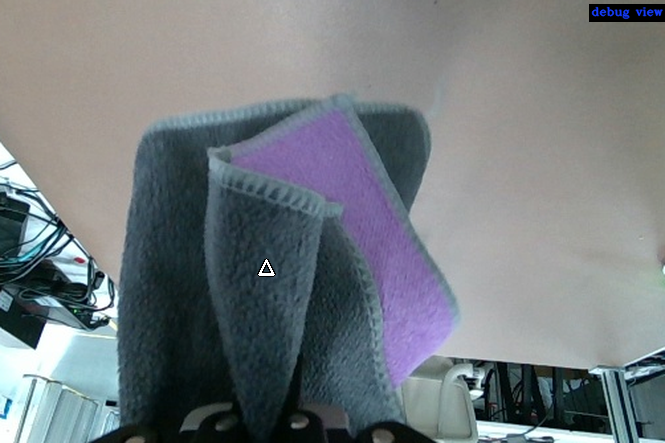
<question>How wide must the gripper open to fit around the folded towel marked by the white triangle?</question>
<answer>about 10.2 centimeters</answer>
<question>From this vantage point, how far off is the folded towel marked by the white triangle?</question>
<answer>about 12.8 centimeters</answer>
